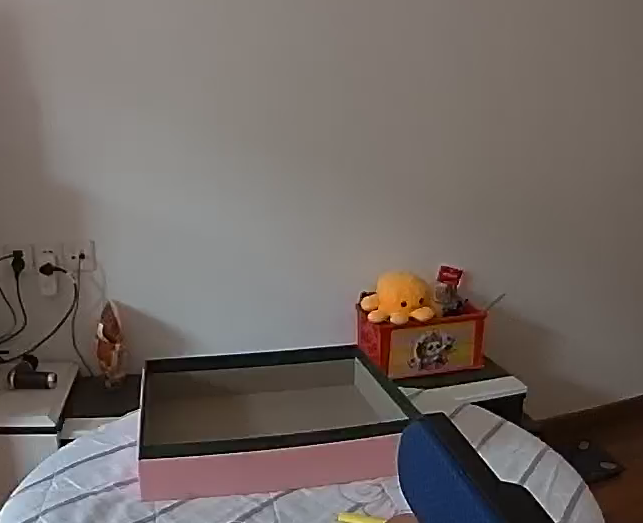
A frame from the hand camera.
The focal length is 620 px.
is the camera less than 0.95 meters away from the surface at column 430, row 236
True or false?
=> False.
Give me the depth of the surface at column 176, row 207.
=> Estimated at 1.60 meters.
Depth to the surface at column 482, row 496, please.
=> Maybe 0.09 meters.
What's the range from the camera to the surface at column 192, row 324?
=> Around 1.67 meters.
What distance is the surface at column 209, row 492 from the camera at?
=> 0.54 meters from the camera.
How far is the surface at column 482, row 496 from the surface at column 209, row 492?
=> Roughly 0.50 meters.
